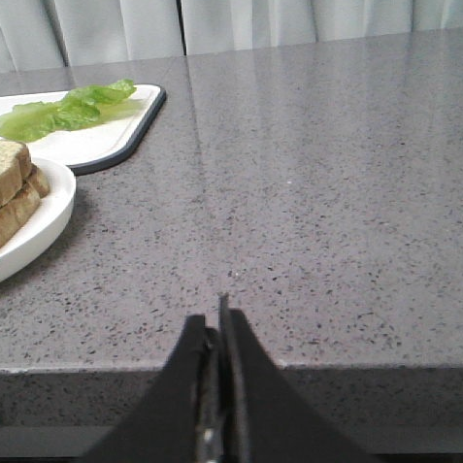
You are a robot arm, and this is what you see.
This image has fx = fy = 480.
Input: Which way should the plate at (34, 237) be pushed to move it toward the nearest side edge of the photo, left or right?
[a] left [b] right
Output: [a] left
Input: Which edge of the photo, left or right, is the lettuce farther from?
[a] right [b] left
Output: [a] right
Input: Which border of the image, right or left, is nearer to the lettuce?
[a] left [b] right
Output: [a] left
